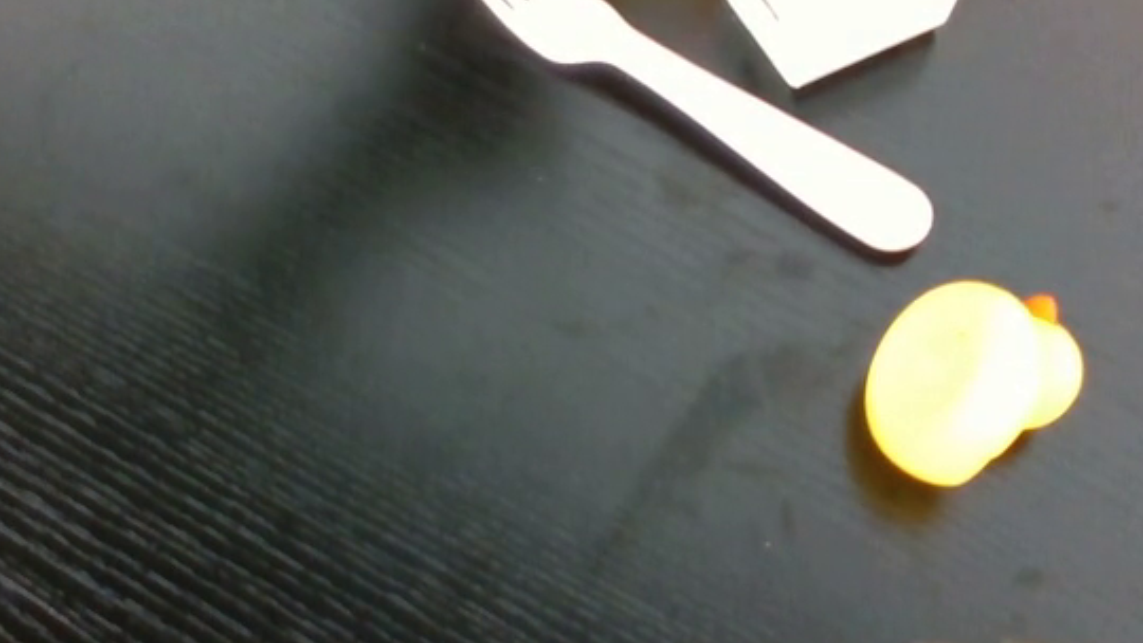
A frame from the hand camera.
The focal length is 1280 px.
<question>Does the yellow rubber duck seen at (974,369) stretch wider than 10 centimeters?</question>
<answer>Nope.</answer>
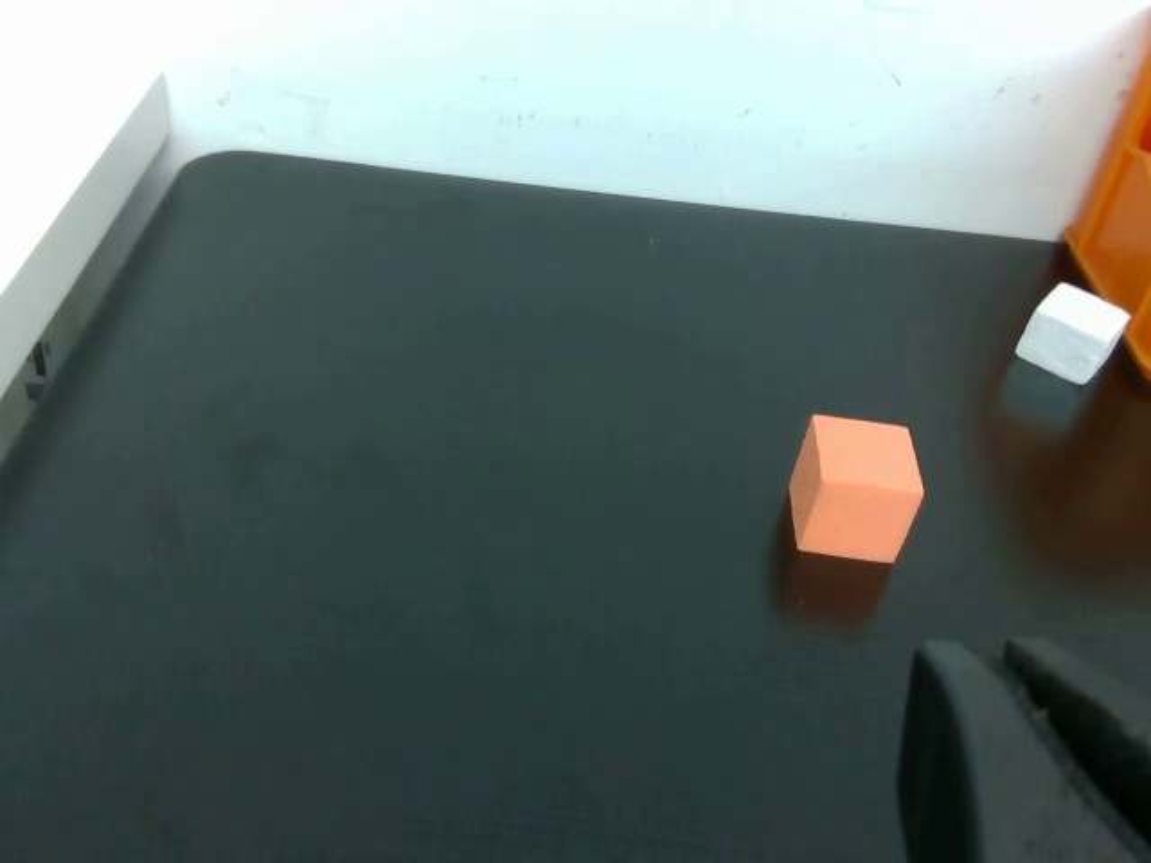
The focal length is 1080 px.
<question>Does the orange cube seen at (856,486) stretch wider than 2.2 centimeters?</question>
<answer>Yep.</answer>
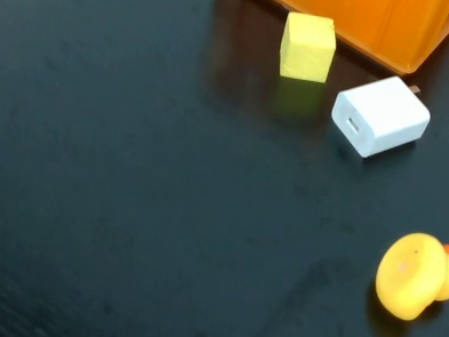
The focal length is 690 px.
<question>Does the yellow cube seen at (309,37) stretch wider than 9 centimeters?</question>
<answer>Nope.</answer>
